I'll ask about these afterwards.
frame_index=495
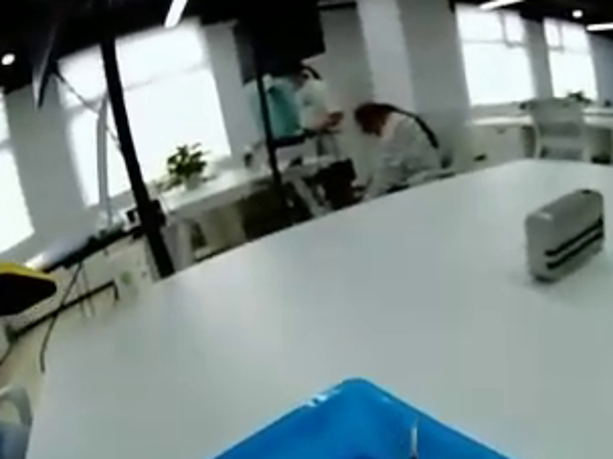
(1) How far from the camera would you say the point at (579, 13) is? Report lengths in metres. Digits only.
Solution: 4.72
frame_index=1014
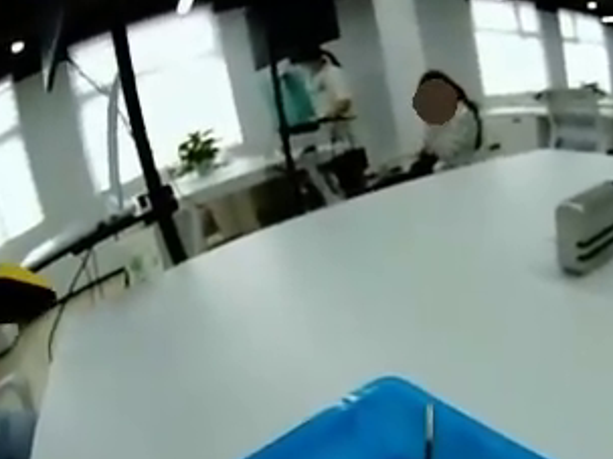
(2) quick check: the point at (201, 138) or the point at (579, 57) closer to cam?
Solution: point at (201, 138)
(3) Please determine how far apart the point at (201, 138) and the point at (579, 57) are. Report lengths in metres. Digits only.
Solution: 5.28
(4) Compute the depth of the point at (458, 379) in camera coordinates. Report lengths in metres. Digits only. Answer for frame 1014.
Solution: 0.24
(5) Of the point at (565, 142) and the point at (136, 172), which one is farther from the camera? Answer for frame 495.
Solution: point at (565, 142)
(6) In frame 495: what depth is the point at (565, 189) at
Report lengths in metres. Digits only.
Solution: 0.67
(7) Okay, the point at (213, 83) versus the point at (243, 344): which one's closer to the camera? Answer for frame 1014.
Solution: point at (243, 344)
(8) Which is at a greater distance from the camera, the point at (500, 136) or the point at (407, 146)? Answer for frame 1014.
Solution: point at (407, 146)
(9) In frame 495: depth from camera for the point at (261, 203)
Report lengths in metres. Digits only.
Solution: 2.81
